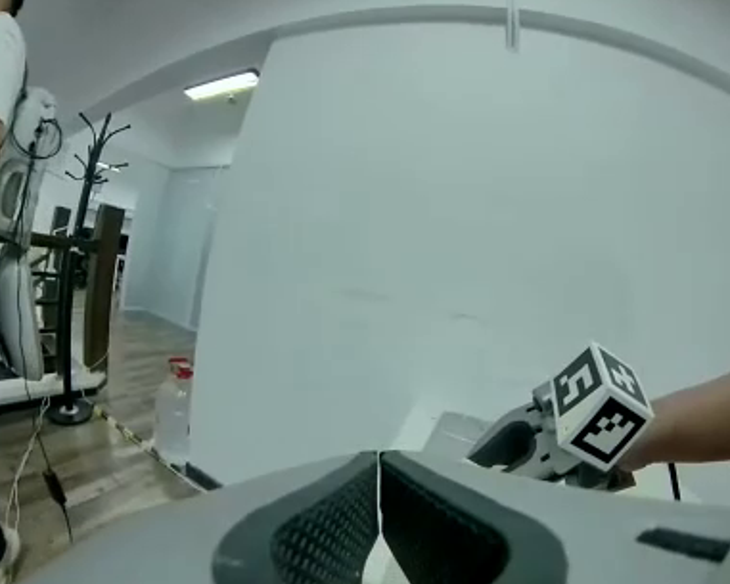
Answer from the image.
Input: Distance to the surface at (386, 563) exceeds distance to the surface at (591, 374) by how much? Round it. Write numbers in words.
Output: Four centimetres.
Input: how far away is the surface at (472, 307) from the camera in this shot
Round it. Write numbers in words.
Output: Eighty-two centimetres.
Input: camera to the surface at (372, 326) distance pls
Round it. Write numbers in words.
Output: Ninety-one centimetres.
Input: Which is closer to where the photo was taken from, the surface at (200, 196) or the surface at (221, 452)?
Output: The surface at (221, 452).
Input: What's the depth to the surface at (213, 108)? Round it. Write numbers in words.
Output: Three hundred forty-one centimetres.
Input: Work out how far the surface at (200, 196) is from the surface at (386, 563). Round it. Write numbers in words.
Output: Four hundred eighty-two centimetres.
